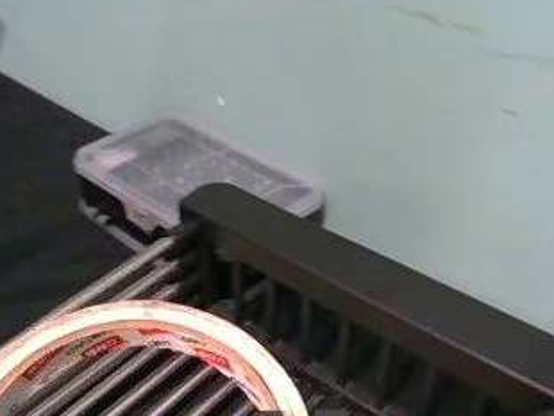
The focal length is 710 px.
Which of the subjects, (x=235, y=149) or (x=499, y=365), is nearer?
(x=499, y=365)

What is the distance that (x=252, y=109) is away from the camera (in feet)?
1.559

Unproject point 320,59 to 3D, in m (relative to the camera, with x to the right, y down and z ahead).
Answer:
(0.025, -0.086, 0.410)

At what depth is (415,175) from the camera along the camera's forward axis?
39.6 cm

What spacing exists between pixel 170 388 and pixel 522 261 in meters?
0.197

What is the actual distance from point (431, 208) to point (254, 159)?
0.133 metres

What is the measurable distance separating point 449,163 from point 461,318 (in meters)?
0.107

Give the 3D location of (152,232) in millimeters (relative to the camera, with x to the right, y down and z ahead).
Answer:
(-79, 16, 446)

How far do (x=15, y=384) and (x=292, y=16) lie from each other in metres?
0.289

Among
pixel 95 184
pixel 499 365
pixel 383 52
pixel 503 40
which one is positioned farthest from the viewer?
pixel 95 184

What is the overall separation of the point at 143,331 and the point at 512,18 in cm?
22.1

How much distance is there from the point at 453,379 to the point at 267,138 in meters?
0.221

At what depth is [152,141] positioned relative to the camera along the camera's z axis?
49.8cm

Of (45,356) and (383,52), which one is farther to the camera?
(383,52)

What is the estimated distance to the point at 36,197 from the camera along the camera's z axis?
1.755 feet

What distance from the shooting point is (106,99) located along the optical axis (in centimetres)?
60.6

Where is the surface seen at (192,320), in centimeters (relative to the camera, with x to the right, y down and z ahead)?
(-2.3, 3.1, 19.2)

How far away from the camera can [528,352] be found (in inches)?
10.98

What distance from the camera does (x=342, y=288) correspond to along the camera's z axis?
0.313 metres

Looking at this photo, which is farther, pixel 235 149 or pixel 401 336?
pixel 235 149

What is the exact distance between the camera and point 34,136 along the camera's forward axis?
0.615 m

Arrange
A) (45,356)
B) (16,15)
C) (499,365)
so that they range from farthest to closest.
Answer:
(16,15), (499,365), (45,356)

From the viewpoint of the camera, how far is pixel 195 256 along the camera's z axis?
37.5 centimetres
